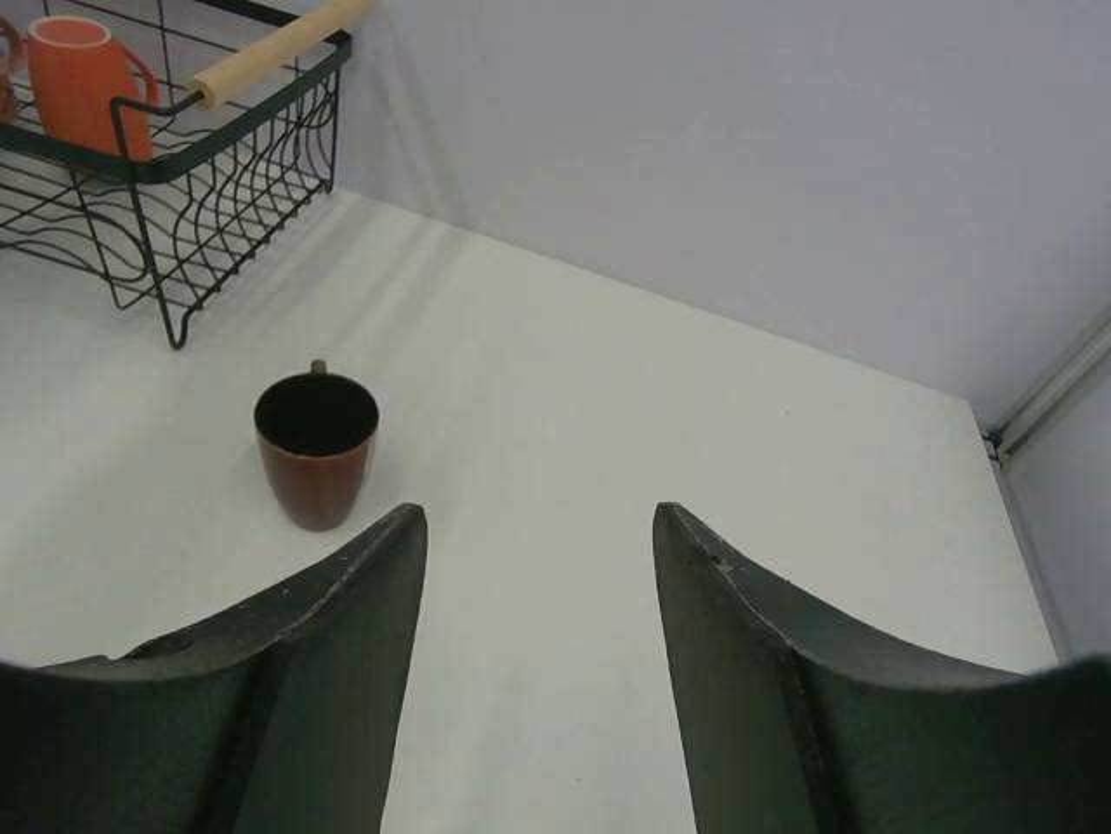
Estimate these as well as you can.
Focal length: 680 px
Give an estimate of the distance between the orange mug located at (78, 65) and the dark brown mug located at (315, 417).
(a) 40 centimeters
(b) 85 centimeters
(a) 40 centimeters
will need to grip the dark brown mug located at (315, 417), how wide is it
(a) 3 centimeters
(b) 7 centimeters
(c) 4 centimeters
(b) 7 centimeters
